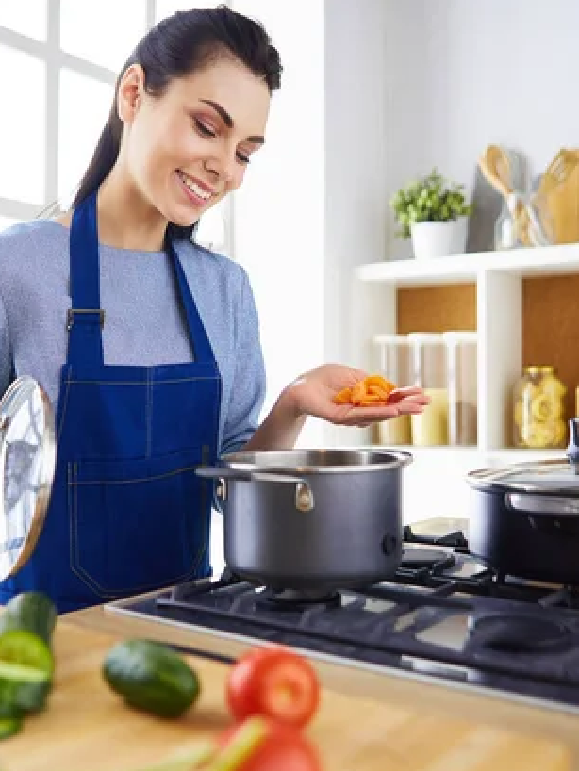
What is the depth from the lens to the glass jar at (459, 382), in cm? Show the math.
Opposite edges: (460, 331), (459, 446)
True size across the line of sight ≈ 37.5 cm
Size in the image = sqrt((460 - 459)^2 + (446 - 331)^2) = 115 px
Focal length ≈ 900 px
Distance from the camera = focal length * true size / size in the image = 900 * 37.5 / 115 = 293.5 cm
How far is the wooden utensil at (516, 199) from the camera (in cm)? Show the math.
Opposite edges: (488, 145), (542, 246)
True size across the line of sight ≈ 36.3 cm
Size in the image = sqrt((542 - 488)^2 + (246 - 145)^2) = 115 px
Distance from the camera = focal length * true size / size in the image = 900 * 36.3 / 115 = 284.1 cm
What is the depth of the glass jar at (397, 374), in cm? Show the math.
Opposite edges: (391, 334), (395, 445)
True size across the line of sight ≈ 38.0 cm
Size in the image = sqrt((395 - 391)^2 + (445 - 334)^2) = 111 px
Distance from the camera = focal length * true size / size in the image = 900 * 38.0 / 111 = 308.1 cm
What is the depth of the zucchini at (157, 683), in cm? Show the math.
Opposite edges: (103, 679), (199, 679)
True size across the line of sight ≈ 7.2 cm
Size in the image = 199 - 103 = 96 px
Distance from the camera = focal length * true size / size in the image = 900 * 7.2 / 96 = 67.5 cm
